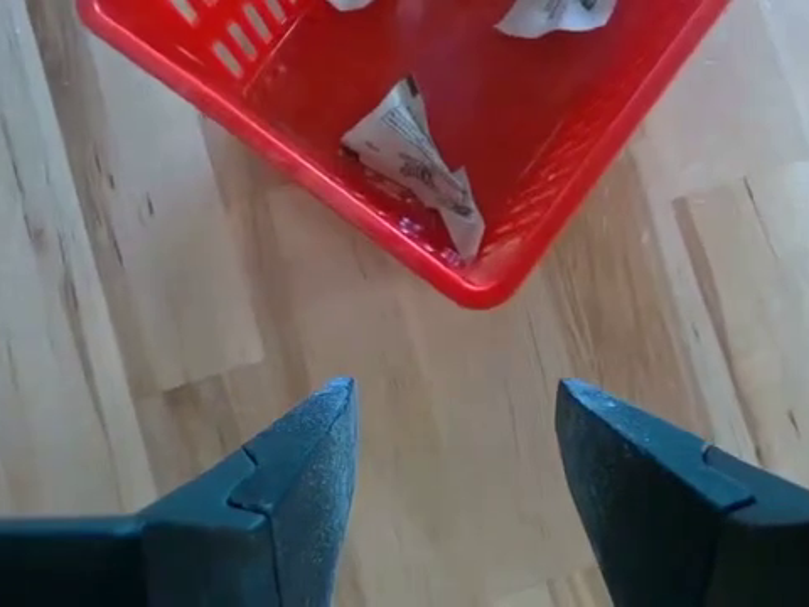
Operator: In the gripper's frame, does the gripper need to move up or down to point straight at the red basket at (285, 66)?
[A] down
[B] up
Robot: [B] up
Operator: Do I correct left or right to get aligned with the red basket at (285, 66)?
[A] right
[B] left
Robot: [B] left
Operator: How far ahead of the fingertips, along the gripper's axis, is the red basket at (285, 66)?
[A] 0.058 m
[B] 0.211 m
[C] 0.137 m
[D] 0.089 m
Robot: [D] 0.089 m
